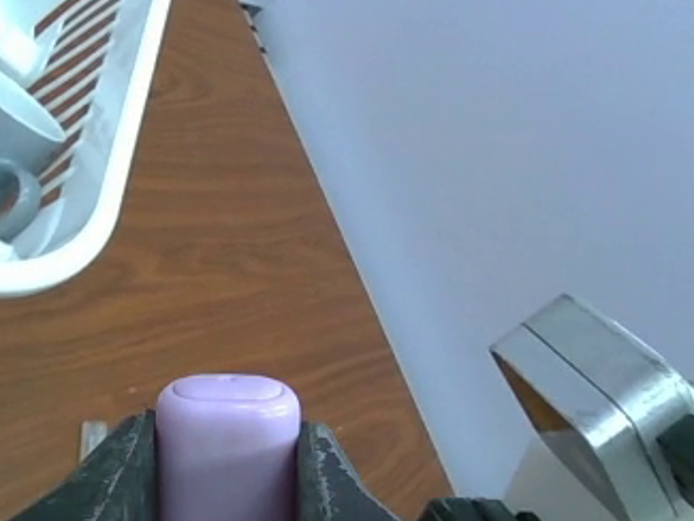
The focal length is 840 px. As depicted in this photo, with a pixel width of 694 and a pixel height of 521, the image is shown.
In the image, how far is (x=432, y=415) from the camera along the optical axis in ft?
2.985

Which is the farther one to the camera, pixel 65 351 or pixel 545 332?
pixel 65 351

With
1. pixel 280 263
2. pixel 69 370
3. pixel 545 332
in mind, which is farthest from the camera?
pixel 280 263

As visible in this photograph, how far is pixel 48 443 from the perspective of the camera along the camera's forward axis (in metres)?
0.465

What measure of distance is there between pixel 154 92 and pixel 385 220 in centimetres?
31.8

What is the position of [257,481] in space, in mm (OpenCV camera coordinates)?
(-14, 35, 130)

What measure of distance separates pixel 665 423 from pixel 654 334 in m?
0.668

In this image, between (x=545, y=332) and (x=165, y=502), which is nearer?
(x=165, y=502)

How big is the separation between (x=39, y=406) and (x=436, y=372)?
515 mm

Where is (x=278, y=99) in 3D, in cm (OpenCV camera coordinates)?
(-7.6, -17.4, 90.8)

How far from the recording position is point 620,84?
0.810 m

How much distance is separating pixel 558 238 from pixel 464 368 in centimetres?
16.7

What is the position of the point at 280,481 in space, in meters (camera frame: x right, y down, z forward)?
(-0.011, 0.035, 0.130)

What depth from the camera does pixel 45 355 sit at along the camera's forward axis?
0.494m

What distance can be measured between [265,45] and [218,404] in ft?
3.051

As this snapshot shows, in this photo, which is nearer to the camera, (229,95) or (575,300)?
(575,300)

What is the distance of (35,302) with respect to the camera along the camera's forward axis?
0.505 m

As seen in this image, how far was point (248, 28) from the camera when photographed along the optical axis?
36.46 inches

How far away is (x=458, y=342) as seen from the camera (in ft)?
2.935

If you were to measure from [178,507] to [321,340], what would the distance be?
62.9 cm

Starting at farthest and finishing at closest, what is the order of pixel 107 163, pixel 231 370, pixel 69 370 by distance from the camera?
pixel 231 370 > pixel 69 370 > pixel 107 163

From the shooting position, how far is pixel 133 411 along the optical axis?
53.1 centimetres

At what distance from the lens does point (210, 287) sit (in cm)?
65.9
